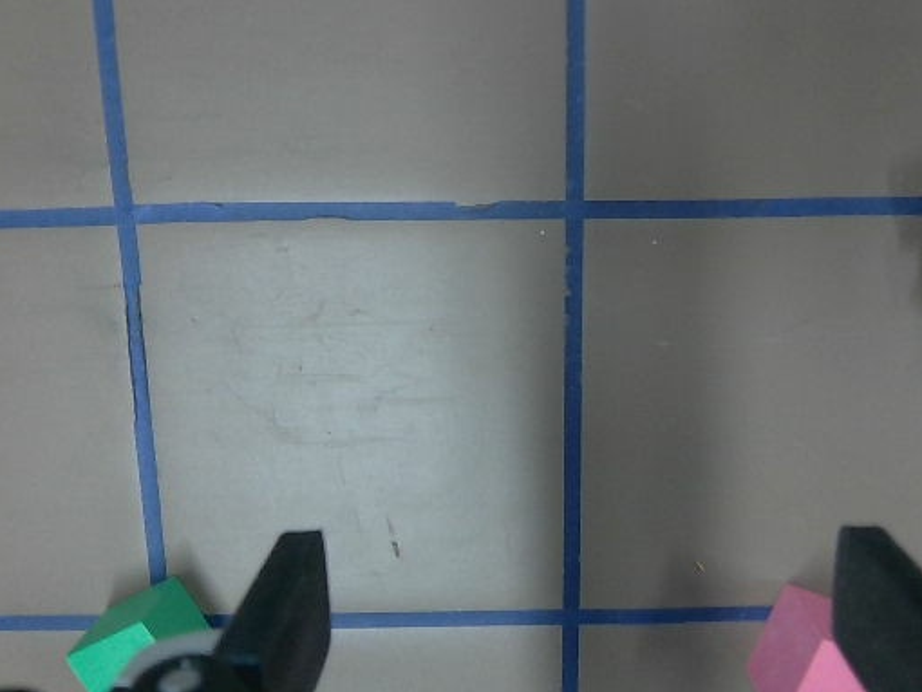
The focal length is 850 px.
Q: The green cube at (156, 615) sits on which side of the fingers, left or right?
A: left
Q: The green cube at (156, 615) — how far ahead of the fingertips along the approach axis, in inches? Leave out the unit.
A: 10.4
